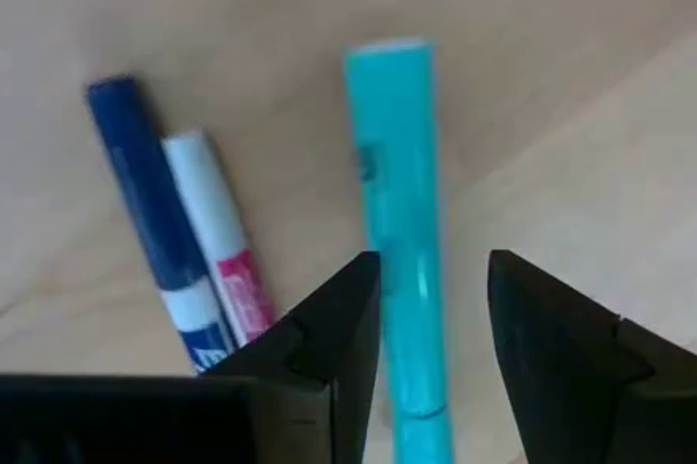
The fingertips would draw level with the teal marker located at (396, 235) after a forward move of 0.011 m.
